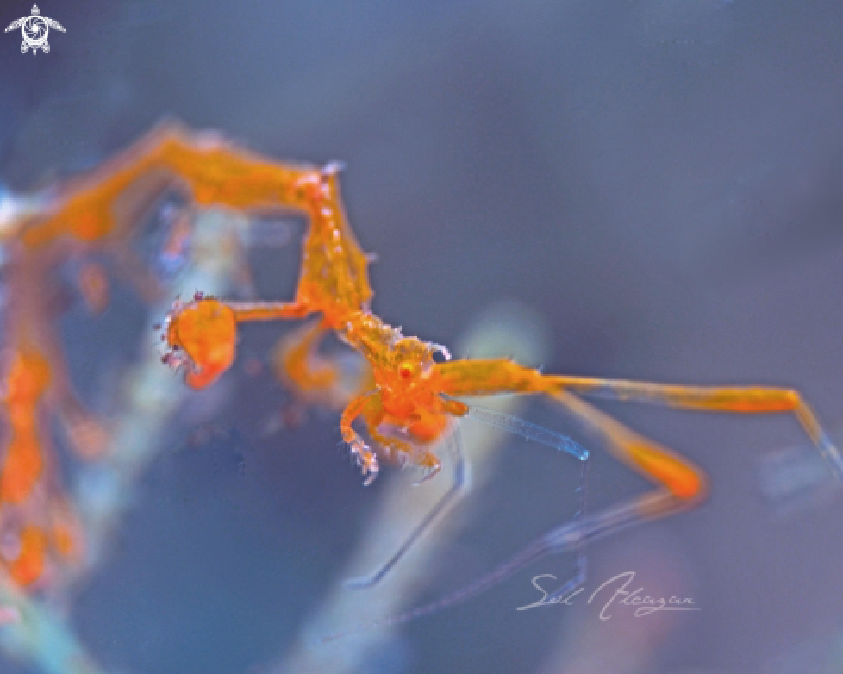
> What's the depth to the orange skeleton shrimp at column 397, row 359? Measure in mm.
It's about 18 mm away.
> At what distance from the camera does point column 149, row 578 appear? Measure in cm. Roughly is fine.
The depth is 2 cm.
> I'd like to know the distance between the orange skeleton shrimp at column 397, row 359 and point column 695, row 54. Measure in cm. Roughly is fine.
Just about 1 cm.
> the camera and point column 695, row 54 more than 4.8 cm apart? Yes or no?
No
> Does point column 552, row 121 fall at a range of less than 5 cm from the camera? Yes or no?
Yes
